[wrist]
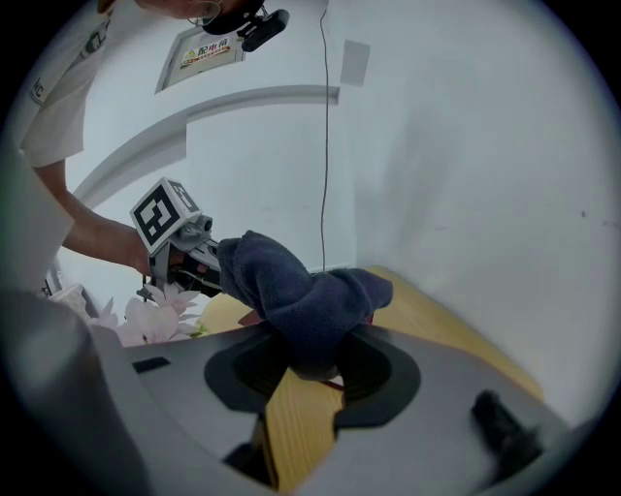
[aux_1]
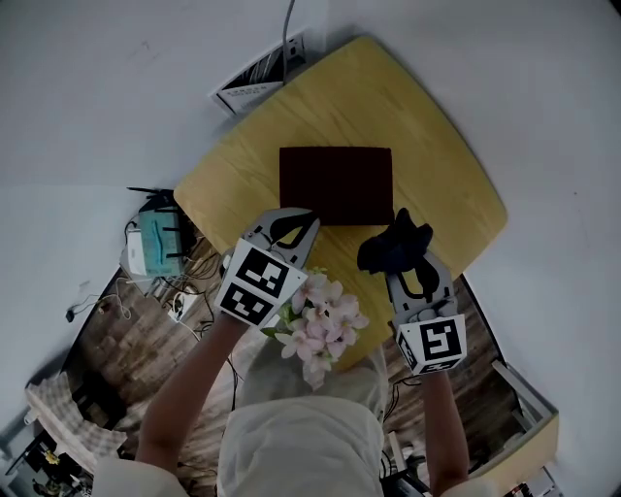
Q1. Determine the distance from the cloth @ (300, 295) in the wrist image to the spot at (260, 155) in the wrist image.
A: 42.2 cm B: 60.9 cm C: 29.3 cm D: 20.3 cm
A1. B

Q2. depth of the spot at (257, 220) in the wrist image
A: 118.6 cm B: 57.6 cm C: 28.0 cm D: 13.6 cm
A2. B

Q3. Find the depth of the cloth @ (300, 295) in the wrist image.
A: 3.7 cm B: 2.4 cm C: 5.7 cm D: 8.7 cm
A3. D

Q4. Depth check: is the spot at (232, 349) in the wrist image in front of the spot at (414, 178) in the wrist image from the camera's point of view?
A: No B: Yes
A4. B

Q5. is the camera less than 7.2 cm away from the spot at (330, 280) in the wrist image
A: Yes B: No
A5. B

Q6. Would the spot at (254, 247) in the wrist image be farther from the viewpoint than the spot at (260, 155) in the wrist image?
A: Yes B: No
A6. B

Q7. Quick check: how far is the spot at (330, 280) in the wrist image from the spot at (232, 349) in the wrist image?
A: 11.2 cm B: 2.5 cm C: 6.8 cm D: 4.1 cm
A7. C

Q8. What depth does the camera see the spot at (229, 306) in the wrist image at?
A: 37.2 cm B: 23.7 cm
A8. A

